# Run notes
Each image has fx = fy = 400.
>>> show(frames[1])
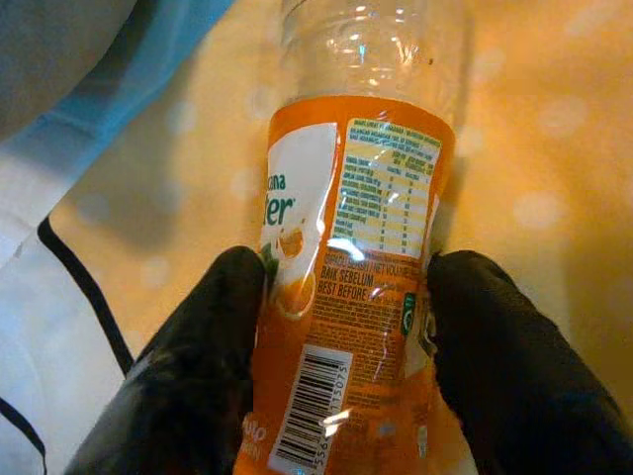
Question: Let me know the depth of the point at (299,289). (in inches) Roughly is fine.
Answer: About 4 inches.

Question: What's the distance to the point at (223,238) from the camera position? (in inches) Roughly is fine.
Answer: Depth: 5 inches.

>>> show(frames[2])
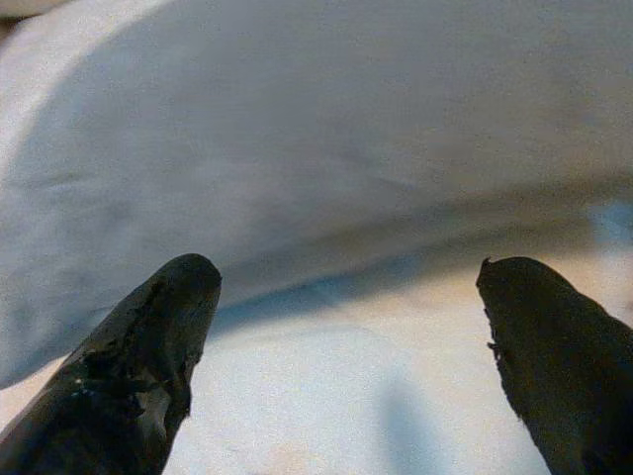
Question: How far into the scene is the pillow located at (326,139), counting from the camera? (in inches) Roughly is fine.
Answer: The depth is 6 inches.

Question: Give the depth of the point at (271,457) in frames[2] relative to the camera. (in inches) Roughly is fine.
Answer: 9 inches.

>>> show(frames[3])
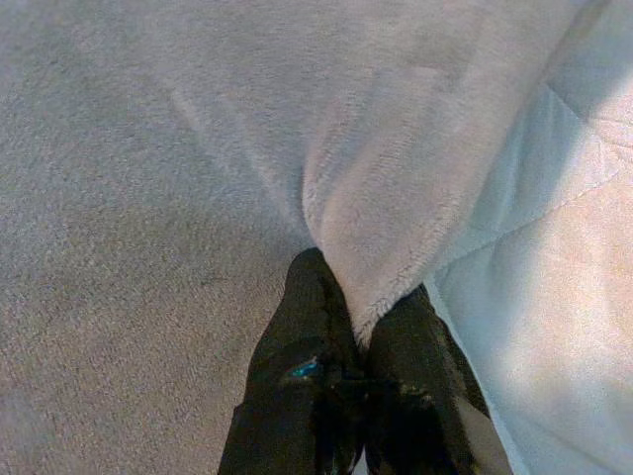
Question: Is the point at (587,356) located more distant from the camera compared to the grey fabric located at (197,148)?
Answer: Yes

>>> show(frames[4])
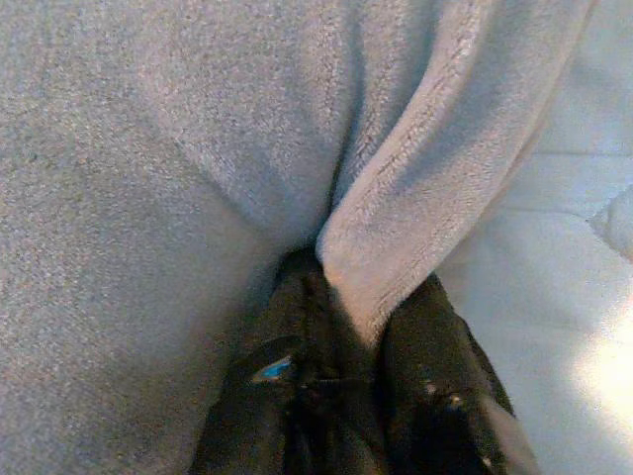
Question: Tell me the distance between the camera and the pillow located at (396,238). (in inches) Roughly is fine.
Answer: I'd estimate 3 inches.

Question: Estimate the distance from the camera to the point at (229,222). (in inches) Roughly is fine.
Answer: It's 3 inches away.

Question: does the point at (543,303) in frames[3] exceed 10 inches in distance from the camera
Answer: No

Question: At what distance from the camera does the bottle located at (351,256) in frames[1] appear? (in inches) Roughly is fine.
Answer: I'd say 4 inches.

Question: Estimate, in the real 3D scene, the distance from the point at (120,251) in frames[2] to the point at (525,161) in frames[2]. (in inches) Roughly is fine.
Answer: 7 inches

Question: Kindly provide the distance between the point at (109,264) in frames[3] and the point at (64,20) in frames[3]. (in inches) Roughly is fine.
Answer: They're about 2 inches apart.

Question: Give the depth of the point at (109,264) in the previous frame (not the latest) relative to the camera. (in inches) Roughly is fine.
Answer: Around 4 inches.

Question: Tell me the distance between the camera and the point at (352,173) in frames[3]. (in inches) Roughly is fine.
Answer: About 3 inches from the camera.

